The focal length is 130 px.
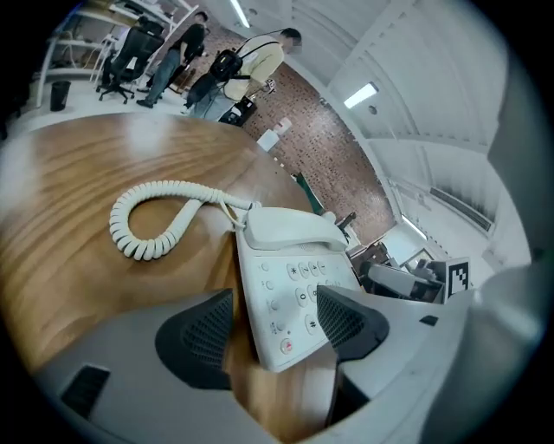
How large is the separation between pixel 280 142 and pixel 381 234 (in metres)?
4.545

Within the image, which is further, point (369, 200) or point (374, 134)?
point (369, 200)

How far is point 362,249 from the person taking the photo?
379.8 cm

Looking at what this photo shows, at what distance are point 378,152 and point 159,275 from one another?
4.141m

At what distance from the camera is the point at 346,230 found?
11.928ft

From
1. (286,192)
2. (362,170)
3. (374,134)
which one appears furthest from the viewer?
(362,170)

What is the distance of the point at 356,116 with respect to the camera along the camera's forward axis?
7.701ft

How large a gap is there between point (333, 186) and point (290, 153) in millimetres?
1478

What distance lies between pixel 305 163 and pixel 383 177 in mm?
2362

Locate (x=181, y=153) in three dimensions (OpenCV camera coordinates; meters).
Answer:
(-0.157, -0.109, 0.175)

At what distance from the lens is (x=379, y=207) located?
11.449 feet

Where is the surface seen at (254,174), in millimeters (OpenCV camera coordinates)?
(-63, -128, 356)

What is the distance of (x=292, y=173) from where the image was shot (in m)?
3.276

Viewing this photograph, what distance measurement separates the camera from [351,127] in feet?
8.333

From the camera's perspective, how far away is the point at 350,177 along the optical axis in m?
3.172

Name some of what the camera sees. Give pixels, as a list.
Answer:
- phone (286, 287)

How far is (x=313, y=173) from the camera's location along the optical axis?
322.3 cm

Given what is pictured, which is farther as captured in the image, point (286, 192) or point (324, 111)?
point (324, 111)
